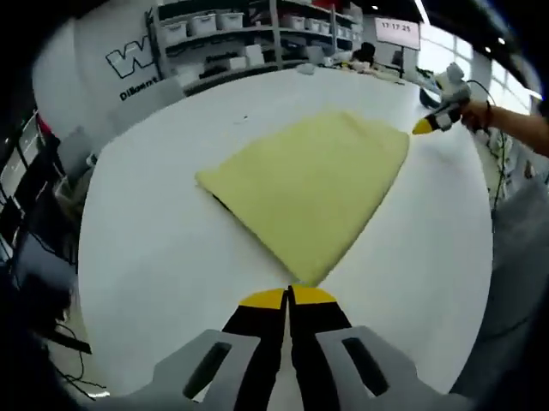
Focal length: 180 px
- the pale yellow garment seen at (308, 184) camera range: 232 mm
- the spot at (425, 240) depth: 168 mm
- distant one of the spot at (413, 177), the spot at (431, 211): the spot at (413, 177)
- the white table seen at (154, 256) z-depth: 179 mm
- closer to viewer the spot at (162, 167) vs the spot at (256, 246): the spot at (256, 246)
